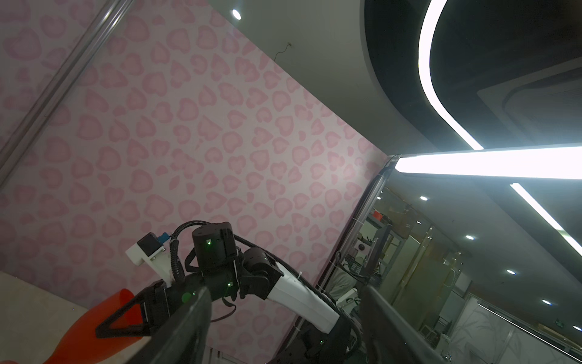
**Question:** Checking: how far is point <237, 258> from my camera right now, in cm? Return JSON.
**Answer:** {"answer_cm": 37.4}

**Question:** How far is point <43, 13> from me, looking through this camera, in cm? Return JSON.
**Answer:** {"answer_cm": 46.9}

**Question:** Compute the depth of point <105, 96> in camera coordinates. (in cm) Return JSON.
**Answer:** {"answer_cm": 61.7}

